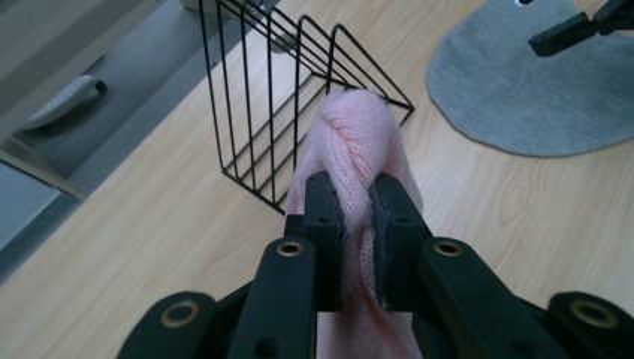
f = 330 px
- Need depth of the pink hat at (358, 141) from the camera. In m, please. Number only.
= 0.098
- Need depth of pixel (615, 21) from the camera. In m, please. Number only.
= 0.241
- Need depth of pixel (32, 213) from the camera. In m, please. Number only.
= 1.210
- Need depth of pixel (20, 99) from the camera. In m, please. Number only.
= 1.079
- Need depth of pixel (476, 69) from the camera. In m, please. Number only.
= 0.390
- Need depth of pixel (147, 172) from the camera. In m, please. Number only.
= 0.445
